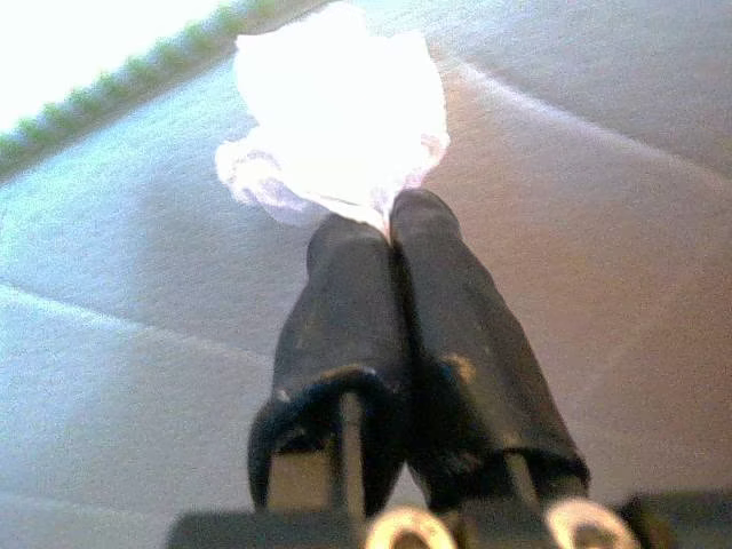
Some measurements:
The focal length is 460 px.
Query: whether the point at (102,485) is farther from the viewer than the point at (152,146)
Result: Yes.
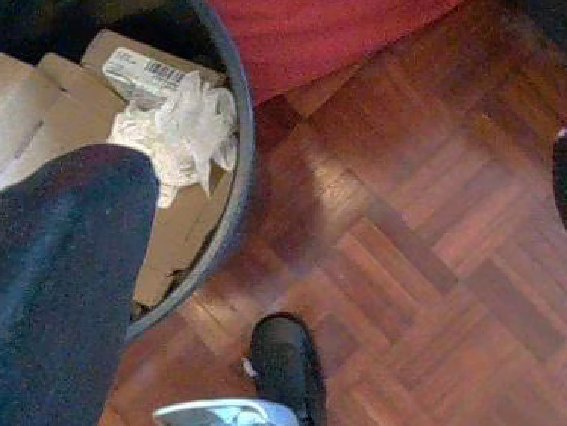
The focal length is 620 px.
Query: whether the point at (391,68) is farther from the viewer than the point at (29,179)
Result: Yes.
